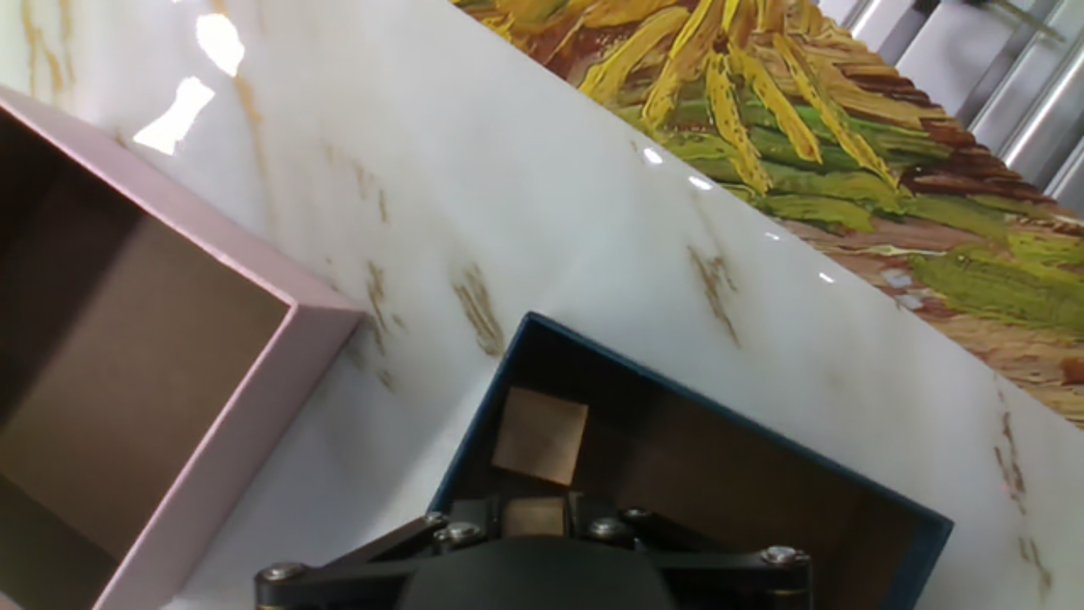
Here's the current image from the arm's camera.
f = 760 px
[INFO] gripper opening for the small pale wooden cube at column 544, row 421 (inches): 1.2
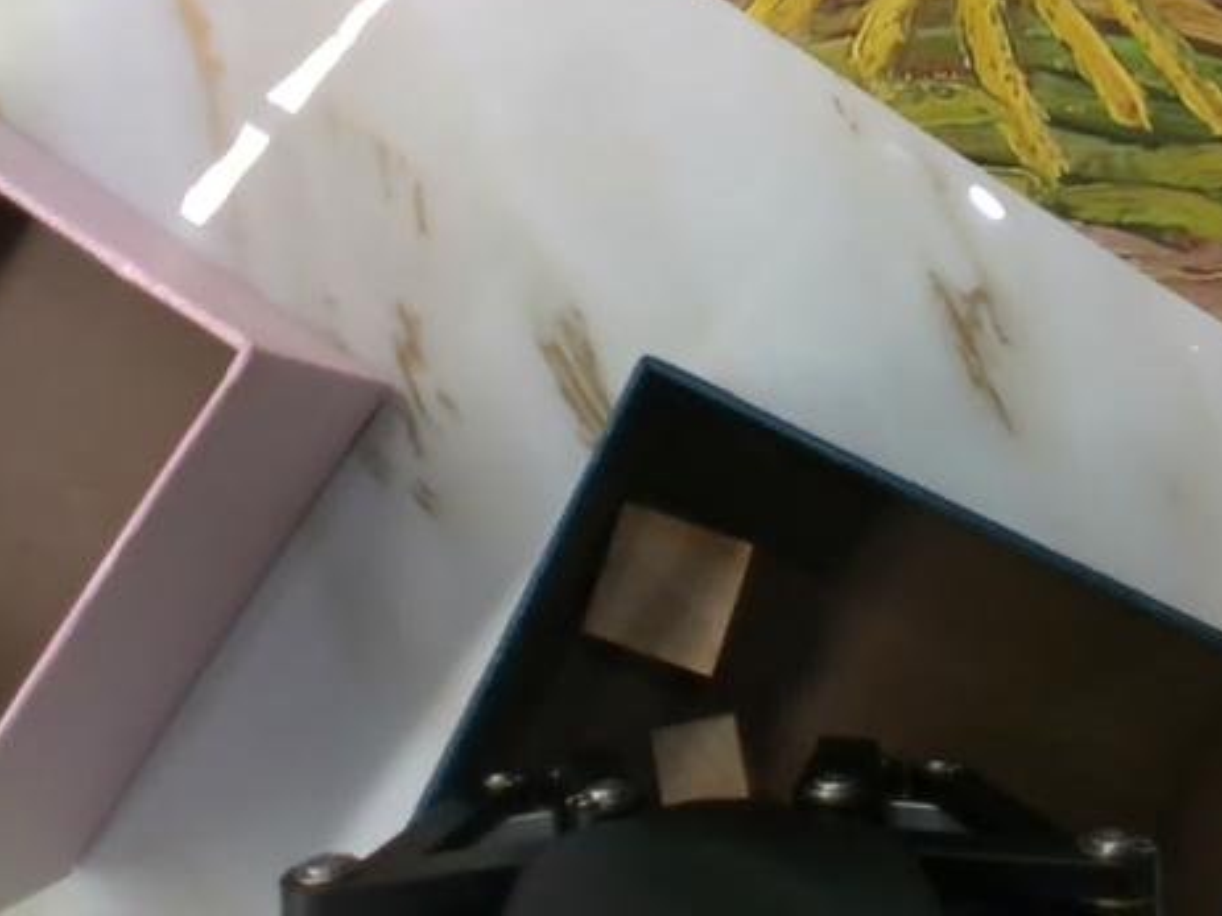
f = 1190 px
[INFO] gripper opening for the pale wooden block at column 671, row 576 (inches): 1.2
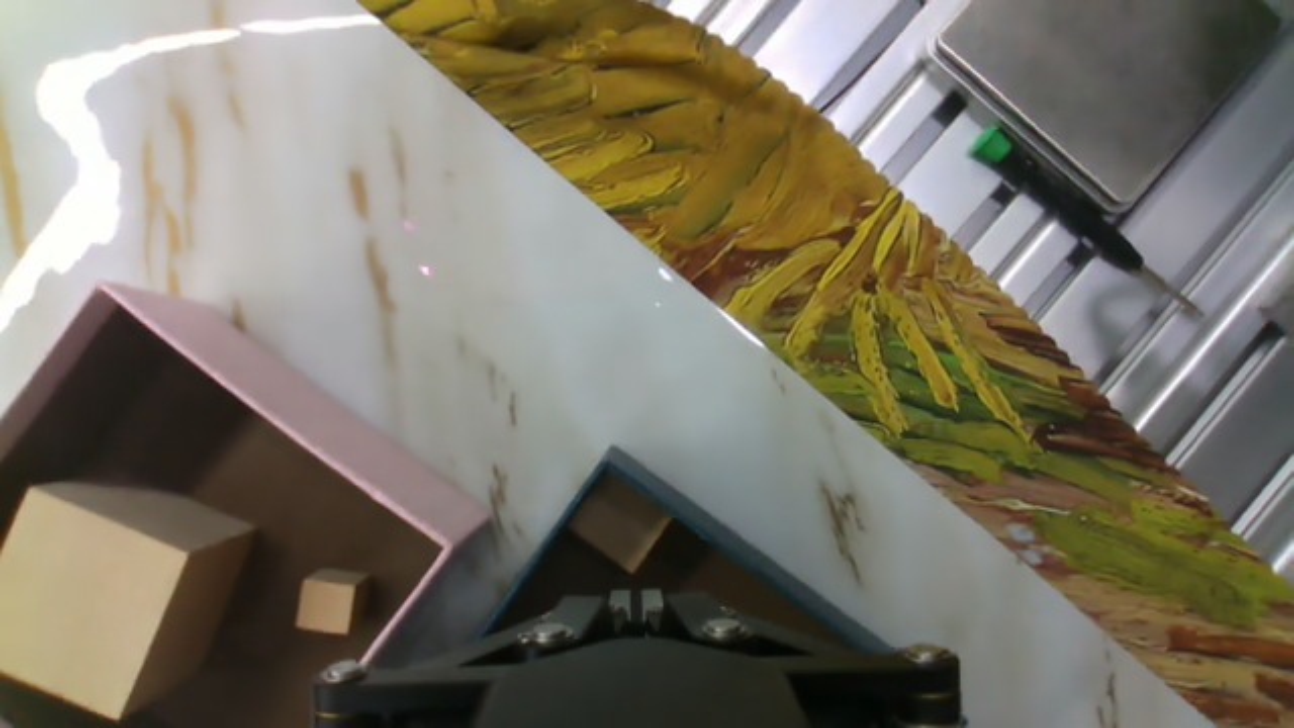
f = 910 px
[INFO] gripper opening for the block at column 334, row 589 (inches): 0.9
